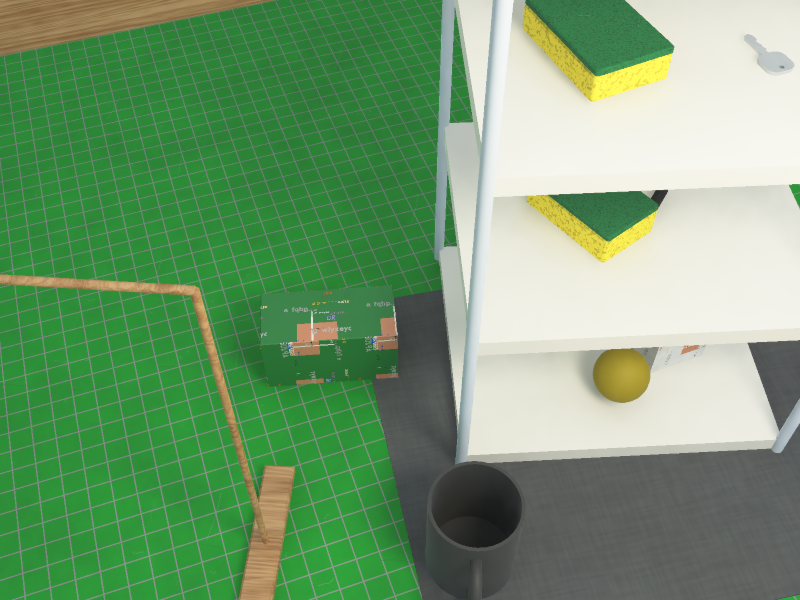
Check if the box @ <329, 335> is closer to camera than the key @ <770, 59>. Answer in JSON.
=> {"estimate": false}
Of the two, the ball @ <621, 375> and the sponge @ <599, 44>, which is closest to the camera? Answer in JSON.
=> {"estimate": "sponge"}
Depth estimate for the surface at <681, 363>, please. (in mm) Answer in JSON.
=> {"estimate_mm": 972}
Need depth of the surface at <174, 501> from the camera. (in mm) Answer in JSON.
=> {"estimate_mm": 898}
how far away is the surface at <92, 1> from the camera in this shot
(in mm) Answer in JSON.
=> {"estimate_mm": 2966}
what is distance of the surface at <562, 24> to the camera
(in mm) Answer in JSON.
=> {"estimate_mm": 674}
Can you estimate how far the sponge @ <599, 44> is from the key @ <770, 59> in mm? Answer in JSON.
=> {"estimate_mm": 138}
